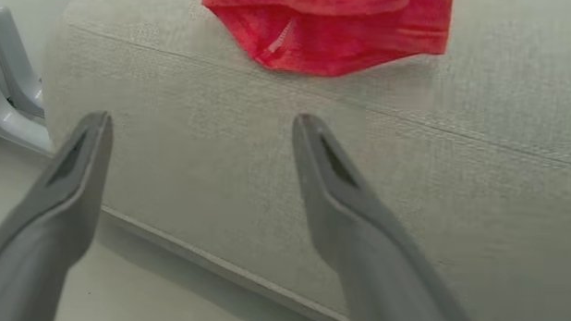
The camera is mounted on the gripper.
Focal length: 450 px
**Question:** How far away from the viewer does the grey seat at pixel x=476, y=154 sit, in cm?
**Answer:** 32.8 centimeters

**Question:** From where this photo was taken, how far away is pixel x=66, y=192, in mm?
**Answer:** 75 millimeters

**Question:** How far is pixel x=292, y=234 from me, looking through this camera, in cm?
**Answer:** 39.3 centimeters

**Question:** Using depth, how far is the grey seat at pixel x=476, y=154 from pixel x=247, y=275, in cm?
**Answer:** 24.0 centimeters

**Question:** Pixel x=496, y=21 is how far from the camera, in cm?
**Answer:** 38.0 centimeters

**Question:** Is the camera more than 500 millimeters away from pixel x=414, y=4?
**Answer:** No

